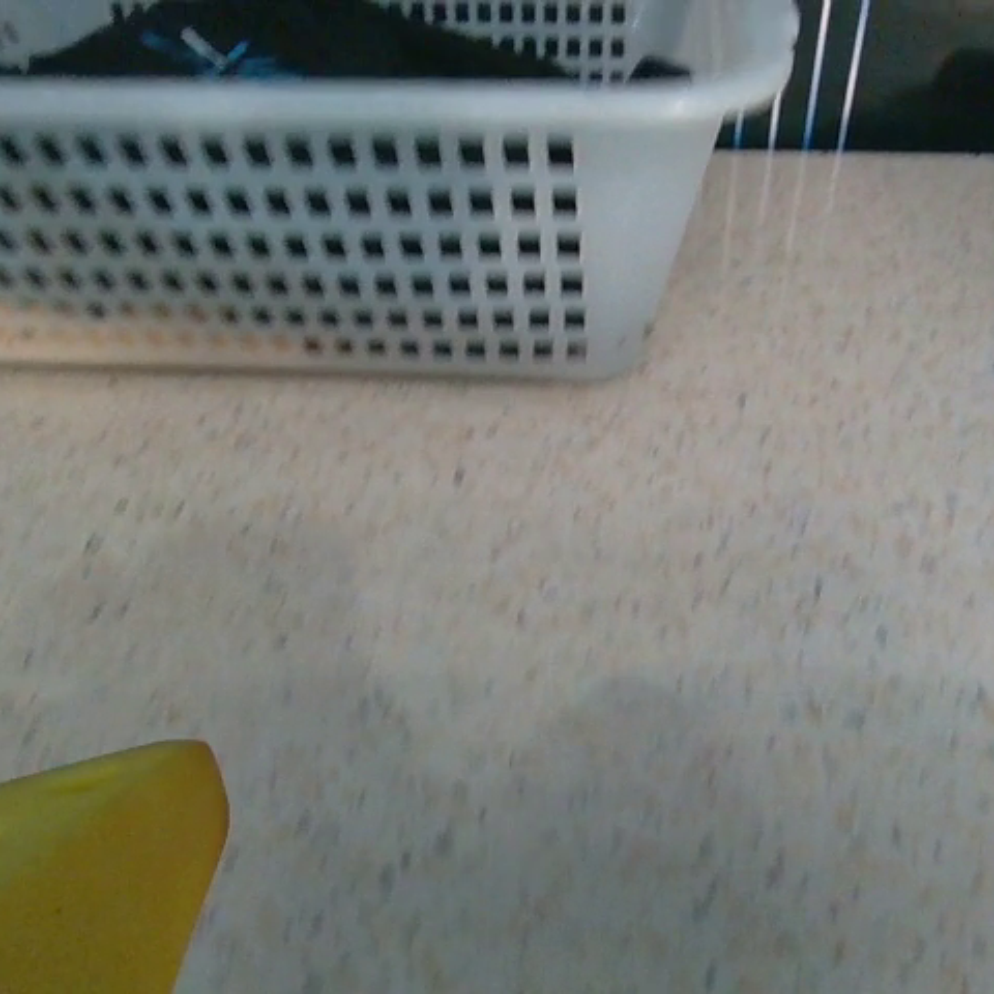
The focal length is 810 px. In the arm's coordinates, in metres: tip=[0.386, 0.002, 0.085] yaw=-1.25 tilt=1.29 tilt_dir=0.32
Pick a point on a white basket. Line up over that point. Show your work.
White basket: pixel (361, 228)
Where the gripper would land: (615, 990)
Error right in the image ≈ -0.068 m
Error up in the image ≈ 0.155 m
Image right, in the arm's axes = (cos(yaw), sin(yaw)) = (cos(-1.25), sin(-1.25)) = (0.315, -0.949)
Image up, in the arm's axes = (-sin(yaw), cos(yaw)) = (0.949, 0.315)
Move = error right * image right + error up * image up = -0.068 * (0.315, -0.949) + 0.155 * (0.949, 0.315) = (0.126, 0.113) m
Goal = tip + move = (0.386, 0.002) + (0.126, 0.113) = (0.512, 0.115) m
Length of the move = sqrt(0.126^2 + 0.113^2) = 0.169 m
Already lined up (within 0.02 m)? 0.169 >= 0.02, so no
